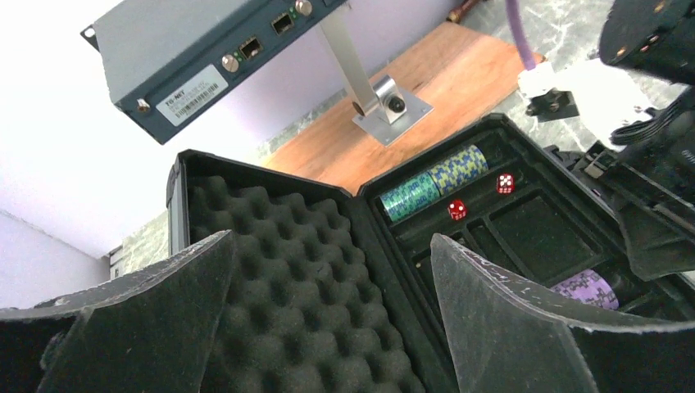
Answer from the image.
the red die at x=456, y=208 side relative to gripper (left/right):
right
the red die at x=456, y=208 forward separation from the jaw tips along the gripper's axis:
182 mm
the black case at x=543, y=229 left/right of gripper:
right
